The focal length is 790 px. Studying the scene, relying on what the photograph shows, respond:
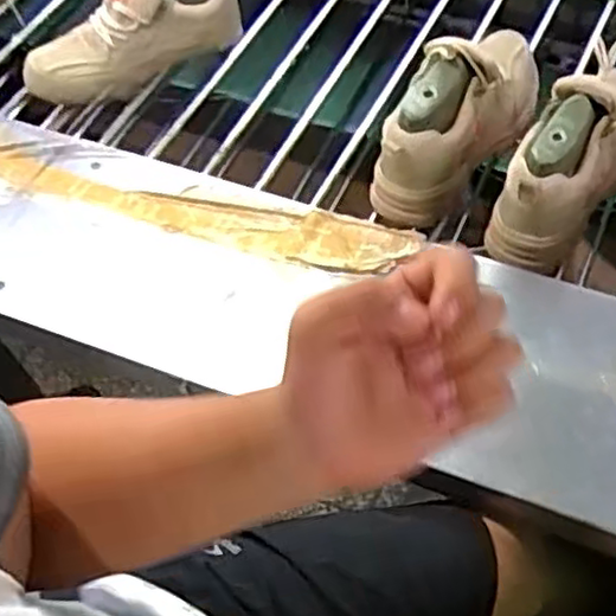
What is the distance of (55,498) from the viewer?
403 mm

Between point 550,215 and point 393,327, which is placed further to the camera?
point 550,215

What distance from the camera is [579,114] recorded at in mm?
790

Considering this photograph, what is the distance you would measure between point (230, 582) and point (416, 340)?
354 mm

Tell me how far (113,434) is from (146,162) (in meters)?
0.61

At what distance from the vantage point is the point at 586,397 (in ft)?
2.28

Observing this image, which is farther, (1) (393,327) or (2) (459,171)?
(2) (459,171)

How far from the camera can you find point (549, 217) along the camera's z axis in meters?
0.78

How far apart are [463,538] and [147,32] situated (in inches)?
29.87

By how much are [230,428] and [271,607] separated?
0.26 metres

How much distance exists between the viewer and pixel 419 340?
1.018 feet

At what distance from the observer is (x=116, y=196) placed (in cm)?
93.4

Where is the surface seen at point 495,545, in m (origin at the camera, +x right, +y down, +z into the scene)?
(0.166, 0.211, 0.662)

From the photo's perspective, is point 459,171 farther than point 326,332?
Yes

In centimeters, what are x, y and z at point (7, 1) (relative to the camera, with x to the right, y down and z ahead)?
(-43.1, -43.8, 128.4)

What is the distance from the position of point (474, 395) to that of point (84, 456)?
8.19 inches

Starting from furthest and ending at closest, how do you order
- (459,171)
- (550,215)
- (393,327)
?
1. (459,171)
2. (550,215)
3. (393,327)

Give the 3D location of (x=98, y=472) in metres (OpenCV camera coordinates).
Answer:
(-0.103, 0.083, 0.400)

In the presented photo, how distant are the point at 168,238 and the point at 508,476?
0.46m

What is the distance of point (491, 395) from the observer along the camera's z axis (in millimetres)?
315

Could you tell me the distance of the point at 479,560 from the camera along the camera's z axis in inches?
25.24

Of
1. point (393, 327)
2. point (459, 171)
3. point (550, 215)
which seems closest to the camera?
point (393, 327)

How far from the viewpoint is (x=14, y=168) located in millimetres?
989
